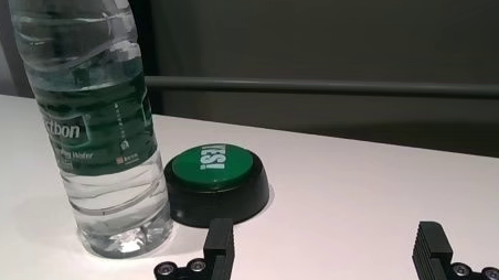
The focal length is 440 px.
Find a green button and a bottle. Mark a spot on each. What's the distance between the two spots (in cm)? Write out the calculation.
Green button: at (213, 168), depth ≈ 34.2 cm
Bottle: at (68, 6), depth ≈ 22.0 cm
Gap across the image ≈ 9.5 cm
Depth gap = 34.2 - 22.0 = 12.2 cm
Straight-line distance = sqrt(gap across the image^2 + depth gap^2) = sqrt(9.5^2 + 12.2^2) = 15.5 cm
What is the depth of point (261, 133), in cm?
48.3
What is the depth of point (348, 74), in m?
0.918
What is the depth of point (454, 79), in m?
0.888
